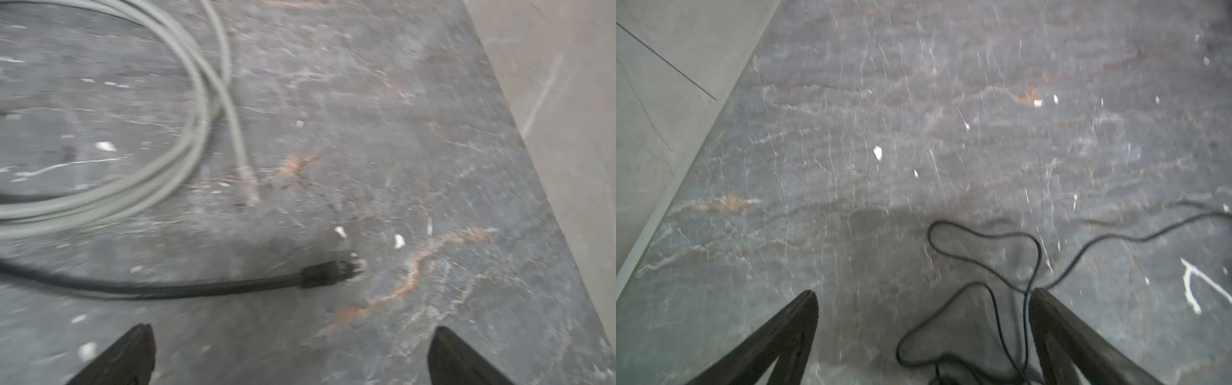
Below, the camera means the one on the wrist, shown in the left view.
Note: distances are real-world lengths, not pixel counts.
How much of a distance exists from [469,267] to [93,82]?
0.987ft

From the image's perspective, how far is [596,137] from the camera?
0.315 m

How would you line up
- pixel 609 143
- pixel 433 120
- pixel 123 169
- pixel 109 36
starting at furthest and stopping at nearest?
pixel 609 143 → pixel 433 120 → pixel 109 36 → pixel 123 169

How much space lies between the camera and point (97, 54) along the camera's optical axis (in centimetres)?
18.8

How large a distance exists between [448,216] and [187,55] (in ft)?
0.766

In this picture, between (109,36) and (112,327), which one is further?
(109,36)

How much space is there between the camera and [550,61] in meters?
0.358

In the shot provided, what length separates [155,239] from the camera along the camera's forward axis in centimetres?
16.0

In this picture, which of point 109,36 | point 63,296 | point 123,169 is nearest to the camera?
point 63,296

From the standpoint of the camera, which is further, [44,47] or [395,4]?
[395,4]

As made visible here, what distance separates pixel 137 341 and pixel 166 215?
0.303 feet

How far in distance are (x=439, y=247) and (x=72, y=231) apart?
243 millimetres

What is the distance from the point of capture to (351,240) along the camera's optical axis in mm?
204

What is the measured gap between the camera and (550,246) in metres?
0.271

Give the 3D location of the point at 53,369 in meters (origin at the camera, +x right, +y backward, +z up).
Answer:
(-0.116, -0.126, -0.075)

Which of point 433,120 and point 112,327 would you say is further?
point 433,120

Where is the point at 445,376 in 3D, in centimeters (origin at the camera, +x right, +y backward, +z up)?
(4.1, -9.1, -5.2)

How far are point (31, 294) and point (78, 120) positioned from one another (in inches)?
3.78

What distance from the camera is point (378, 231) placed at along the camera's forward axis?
0.214 m

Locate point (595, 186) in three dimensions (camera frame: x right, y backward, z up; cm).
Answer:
(29.6, -31.2, 0.7)

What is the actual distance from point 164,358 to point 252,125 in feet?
0.476

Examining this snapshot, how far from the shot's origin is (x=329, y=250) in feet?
0.639

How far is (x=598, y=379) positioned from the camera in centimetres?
23.3
